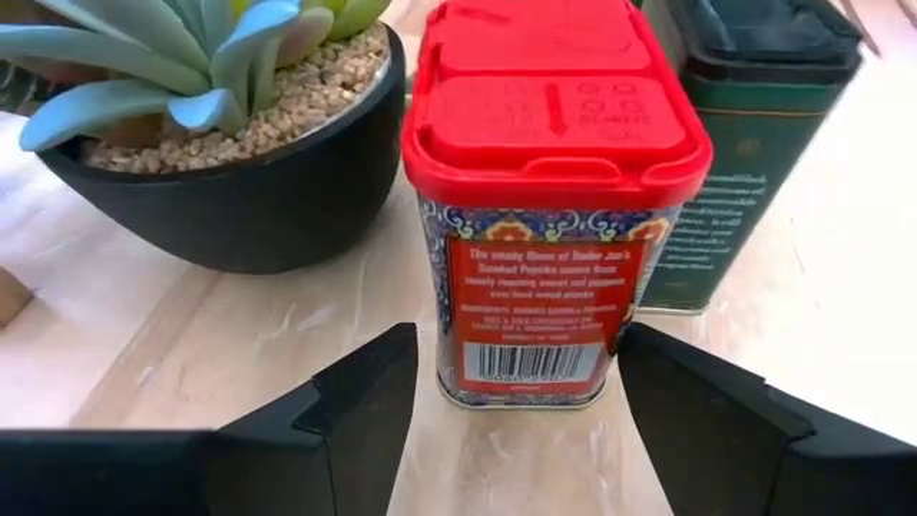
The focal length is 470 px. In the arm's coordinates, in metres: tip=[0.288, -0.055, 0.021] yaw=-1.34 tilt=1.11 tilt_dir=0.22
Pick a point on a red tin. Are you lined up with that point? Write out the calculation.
Red tin: pixel (552, 201)
Going straight down, the gripper lands at: (505, 344)
Gap right in the picture ≈ 0.003 m
Gap up in the picture ≈ -0.007 m (measured parallel to the ground, though from here the point appears above the landing spot)
Picture right, in the arm's axes = (cos(yaw), sin(yaw)) = (cos(-1.34), sin(-1.34)) = (0.229, -0.973)
Picture up, in the arm's axes = (-sin(yaw), cos(yaw)) = (0.973, 0.229)
Move = gap right · picture right + gap up · picture up = 0.003 · (0.229, -0.973) + (-0.007) · (0.973, 0.229) = (-0.006, -0.005) m
Goal = tip + move = (0.288, -0.055) + (-0.006, -0.005) = (0.282, -0.060) m
Length of the move = √((-0.006)² + (-0.005)²) = 0.008 m
Lined up (within 0.02 m)? 0.008 < 0.02, so yes
